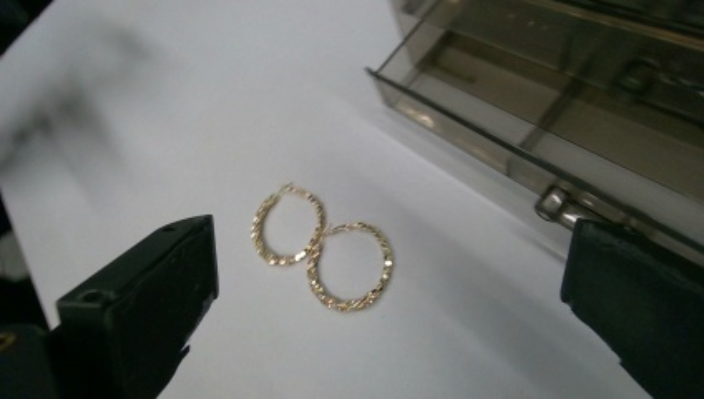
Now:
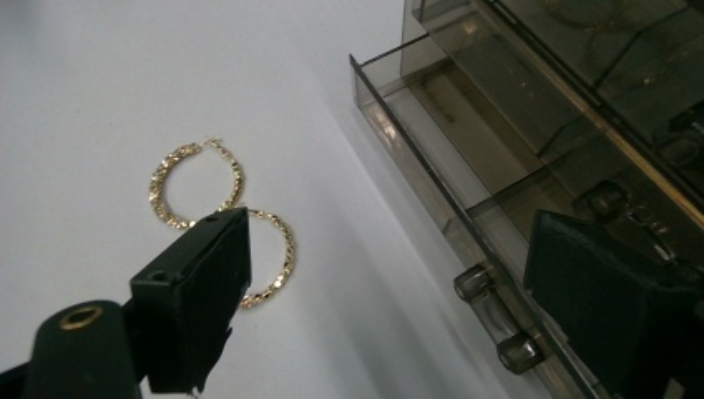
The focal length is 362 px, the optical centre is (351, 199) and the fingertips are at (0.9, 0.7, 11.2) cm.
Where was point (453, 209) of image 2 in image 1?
[508, 150]
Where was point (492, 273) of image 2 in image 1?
[566, 186]
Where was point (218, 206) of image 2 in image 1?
[311, 235]
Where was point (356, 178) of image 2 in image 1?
[412, 164]
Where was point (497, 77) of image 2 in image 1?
[495, 23]
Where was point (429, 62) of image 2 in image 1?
[432, 43]
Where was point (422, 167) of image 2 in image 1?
[465, 127]
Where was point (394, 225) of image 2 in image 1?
[461, 187]
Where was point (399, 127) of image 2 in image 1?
[431, 105]
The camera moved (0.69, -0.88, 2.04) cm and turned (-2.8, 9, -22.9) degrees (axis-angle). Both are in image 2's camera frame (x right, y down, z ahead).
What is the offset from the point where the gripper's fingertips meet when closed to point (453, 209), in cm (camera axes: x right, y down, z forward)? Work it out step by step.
In image 1: (508, 150)
Lens distortion: small
Corrected for the turn = (508, 150) rotated by (2.8, -9, 22.9) degrees = (456, 186)
Disparity in y = 186 - 209 = -23 px
Pixels from centre = 186 - 199 = -13 px
Depth = (focal length · move down - pixels from centre · move ahead) / disparity = (362 · (-0.88) - (-13) · 2.04) / (-23) = (-318.56 - (-26.52)) / (-23) = -292.04 / (-23) = 12.7 cm
Right of the camera = (x - centre x) · depth / focal length = (453 - 351) · 12.7 / 362 = 3.6 cm
Down from the camera = (y - centre y) · depth / focal length = (209 - 199) · 12.7 / 362 = 0.4 cm
From the fingertips = (right, down, depth) - fingertips = (3.6, 0.4, 12.7) - (0.9, 0.7, 11.2) = (2.7, -0.3, 1.5) cm
If I closed now, would that point be between the fingertips? maybe
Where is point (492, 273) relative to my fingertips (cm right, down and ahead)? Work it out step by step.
In image 1: (566, 186)
Lens distortion: small
Corrected for the turn = (566, 186) rotated by (2.8, -9, 22.9) degrees = (489, 238)
Disparity in y = 238 - 273 = -35 px
Pixels from centre = 238 - 199 = 39 px
Depth = (focal length · move down - pixels from centre · move ahead) / disparity = (362 · (-0.88) - 39 · 2.04) / (-35) = (-318.56 - 79.56) / (-35) = -398.12 / (-35) = 11.4 cm
Right of the camera = (x - centre x) · depth / focal length = (492 - 351) · 11.4 / 362 = 4.4 cm
Down from the camera = (y - centre y) · depth / focal length = (273 - 199) · 11.4 / 362 = 2.3 cm
From the fingertips = (right, down, depth) - fingertips = (4.4, 2.3, 11.4) - (0.9, 0.7, 11.2) = (3.5, 1.6, 0.2) cm
If I closed now, would that point be between the fingertips? maybe
